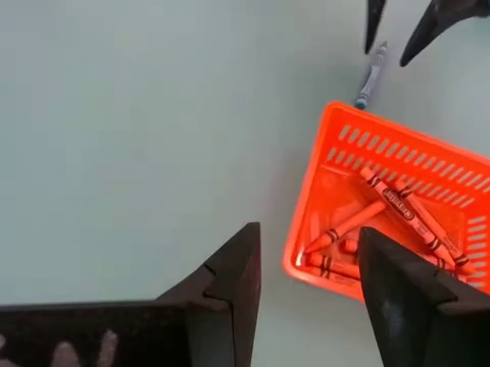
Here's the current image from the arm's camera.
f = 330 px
With respect to the gripper, is the orange basket located at [415, 220] located on the left or on the right?
=> right
Tell me whether the jaws would still fall short of the orange basket located at [415, 220] once pushed 0.2 m along their axis.
=> No.
